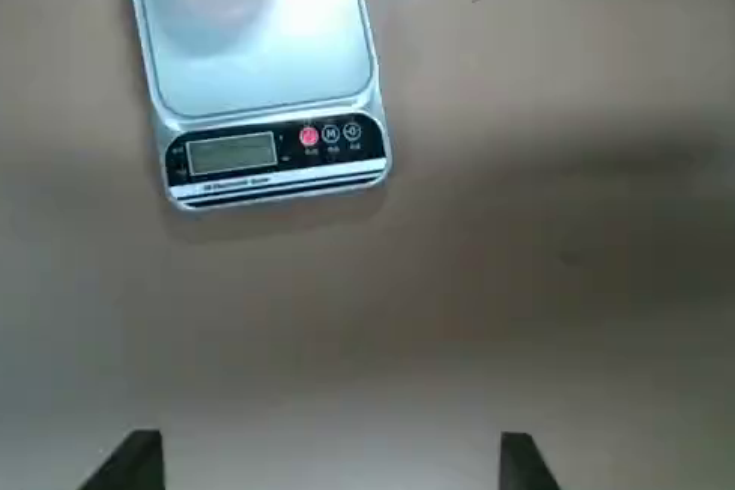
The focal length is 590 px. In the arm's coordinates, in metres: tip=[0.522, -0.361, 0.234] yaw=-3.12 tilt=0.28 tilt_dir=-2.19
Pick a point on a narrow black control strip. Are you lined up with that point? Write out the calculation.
Narrow black control strip: pixel (277, 158)
Going straight down, the gripper lands at: (298, 364)
Offset right in the picture: about -0.017 m
Offset up in the picture: about 0.133 m
Picture right, in the arm's axes = (cos(yaw), sin(yaw)) = (cos(-3.12), sin(-3.12)) = (-1.000, -0.022)
Picture up, in the arm's axes = (-sin(yaw), cos(yaw)) = (0.022, -1.000)
Move = offset right * picture right + offset up * picture up = -0.017 * (-1.000, -0.022) + 0.133 * (0.022, -1.000) = (0.020, -0.133) m
Target = tip + move = (0.522, -0.361) + (0.020, -0.133) = (0.542, -0.494) m
Length of the move = sqrt(0.020^2 + (-0.133)^2) = 0.134 m
Lined up (within 0.02 m)? 0.134 >= 0.02, so no
